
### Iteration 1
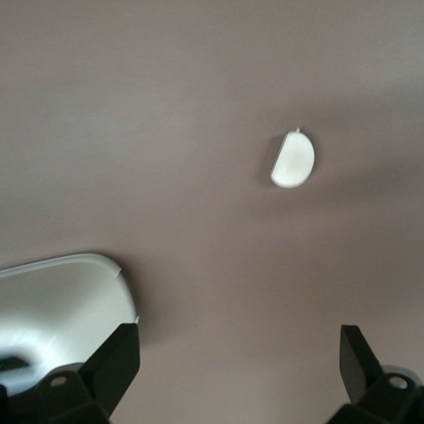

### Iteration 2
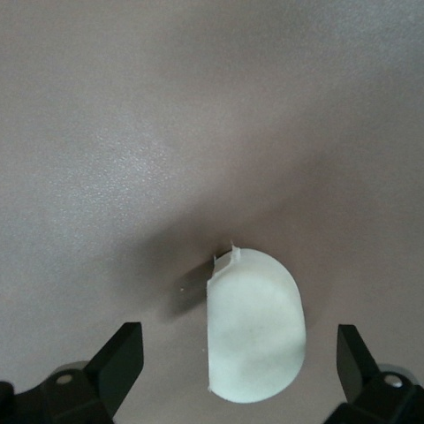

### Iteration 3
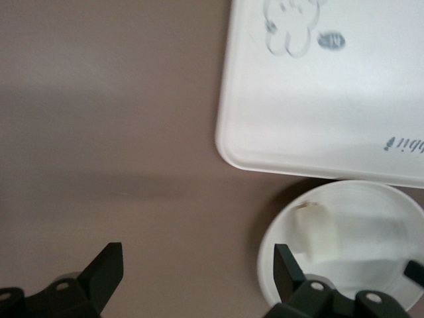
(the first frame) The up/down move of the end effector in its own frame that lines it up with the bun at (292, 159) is 11 cm up.
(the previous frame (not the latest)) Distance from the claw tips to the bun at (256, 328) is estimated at 4 cm.
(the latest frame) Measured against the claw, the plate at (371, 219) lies right.
